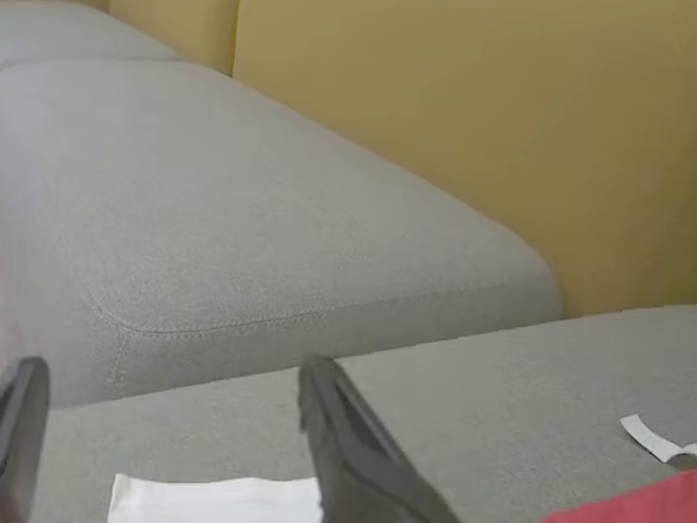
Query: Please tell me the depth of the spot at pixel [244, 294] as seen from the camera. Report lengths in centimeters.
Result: 59.1 centimeters
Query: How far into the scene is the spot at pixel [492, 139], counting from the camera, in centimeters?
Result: 93.5 centimeters
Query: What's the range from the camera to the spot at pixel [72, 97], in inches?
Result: 41.5 inches
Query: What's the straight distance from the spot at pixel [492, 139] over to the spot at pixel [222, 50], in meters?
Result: 0.937 meters
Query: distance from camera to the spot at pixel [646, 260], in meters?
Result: 0.802 meters
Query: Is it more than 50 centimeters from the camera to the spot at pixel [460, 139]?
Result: yes
